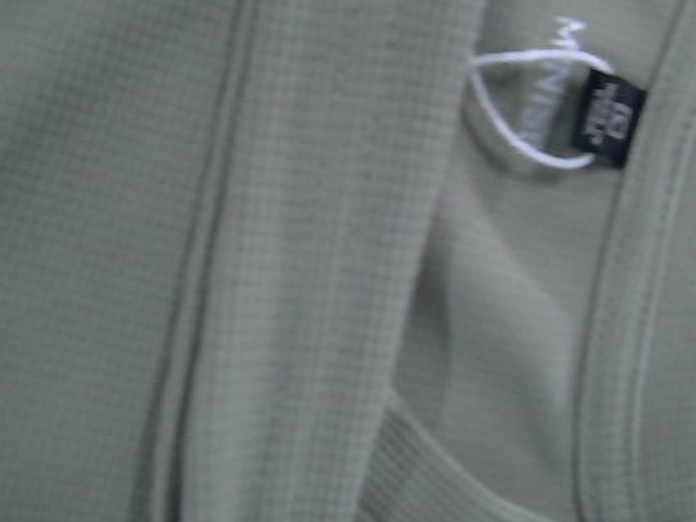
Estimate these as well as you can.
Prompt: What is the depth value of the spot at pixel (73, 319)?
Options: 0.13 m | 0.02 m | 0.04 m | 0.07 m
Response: 0.13 m

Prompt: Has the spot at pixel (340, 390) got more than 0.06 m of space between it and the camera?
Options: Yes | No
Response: Yes

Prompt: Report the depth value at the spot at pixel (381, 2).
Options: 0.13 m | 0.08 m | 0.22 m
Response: 0.13 m

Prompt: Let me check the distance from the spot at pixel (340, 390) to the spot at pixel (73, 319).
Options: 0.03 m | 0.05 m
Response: 0.05 m

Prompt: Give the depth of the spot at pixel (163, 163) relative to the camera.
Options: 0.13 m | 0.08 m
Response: 0.13 m

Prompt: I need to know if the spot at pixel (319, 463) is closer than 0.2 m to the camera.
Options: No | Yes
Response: Yes

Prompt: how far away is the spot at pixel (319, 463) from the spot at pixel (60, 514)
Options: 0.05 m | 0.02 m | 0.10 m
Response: 0.05 m

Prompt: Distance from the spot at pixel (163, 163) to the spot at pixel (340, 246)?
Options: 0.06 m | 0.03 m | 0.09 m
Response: 0.03 m

